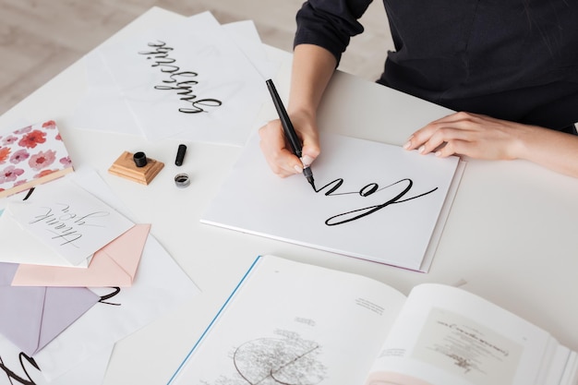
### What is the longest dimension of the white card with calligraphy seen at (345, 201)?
28.5 cm

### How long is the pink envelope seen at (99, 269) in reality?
15.2 cm

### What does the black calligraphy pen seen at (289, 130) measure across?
1.4 cm

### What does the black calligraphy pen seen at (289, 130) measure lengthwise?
14.9 cm

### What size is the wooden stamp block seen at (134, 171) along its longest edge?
6.1 cm

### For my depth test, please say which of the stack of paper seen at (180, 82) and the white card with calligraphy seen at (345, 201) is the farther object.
The stack of paper

